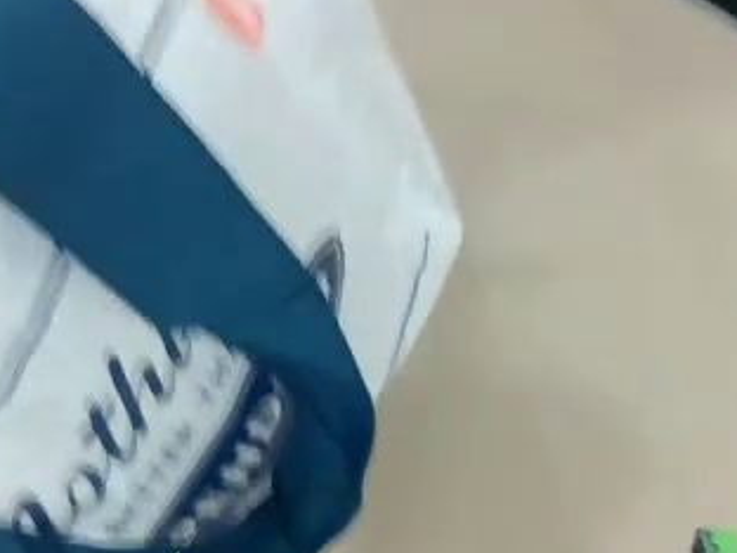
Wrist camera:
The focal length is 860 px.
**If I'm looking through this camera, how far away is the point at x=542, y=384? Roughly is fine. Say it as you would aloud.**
Forty-one centimetres.

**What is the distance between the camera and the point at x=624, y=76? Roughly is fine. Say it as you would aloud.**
Forty-three centimetres.

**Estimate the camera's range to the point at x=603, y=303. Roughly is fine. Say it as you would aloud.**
Forty-one centimetres.

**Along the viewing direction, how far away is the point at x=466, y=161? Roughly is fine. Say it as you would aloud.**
Forty-two centimetres.

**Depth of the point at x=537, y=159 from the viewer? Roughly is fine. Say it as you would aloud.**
Forty-two centimetres.

